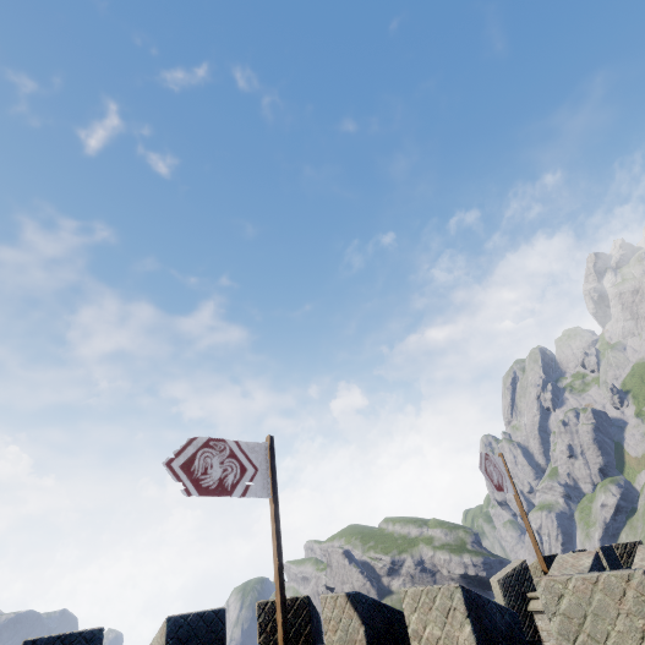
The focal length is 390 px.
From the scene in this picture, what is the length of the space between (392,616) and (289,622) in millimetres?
2866

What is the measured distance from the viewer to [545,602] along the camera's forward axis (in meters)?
5.24

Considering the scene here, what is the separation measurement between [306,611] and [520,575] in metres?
9.39

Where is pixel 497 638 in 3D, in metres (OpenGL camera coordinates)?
(2.59, -4.89, -6.06)

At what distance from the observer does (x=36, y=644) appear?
666cm

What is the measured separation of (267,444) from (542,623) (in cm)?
1157

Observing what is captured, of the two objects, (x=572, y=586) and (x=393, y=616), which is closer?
(x=572, y=586)

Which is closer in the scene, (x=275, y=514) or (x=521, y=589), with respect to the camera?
(x=275, y=514)

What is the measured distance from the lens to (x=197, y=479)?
9.05 metres

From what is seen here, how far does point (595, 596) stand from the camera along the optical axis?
485cm

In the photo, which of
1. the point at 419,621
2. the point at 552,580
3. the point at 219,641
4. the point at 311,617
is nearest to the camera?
the point at 552,580

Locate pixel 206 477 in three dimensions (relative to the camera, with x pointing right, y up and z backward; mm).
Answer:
(-2870, -3922, -9190)

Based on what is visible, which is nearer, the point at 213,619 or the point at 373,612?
the point at 373,612

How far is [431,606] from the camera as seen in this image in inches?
254

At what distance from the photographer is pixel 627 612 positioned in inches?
181

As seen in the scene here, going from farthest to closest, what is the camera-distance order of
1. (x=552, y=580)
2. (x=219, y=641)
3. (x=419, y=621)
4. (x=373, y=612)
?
(x=219, y=641) > (x=373, y=612) > (x=419, y=621) > (x=552, y=580)

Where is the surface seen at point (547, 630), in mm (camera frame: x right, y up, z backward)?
(7372, -10522, -13457)

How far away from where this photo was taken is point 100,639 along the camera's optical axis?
7.21 m

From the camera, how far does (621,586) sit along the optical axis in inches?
185

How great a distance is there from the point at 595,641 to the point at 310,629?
662 cm

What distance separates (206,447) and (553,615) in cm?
739

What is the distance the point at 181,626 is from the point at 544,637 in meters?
12.4

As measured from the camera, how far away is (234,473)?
972 centimetres
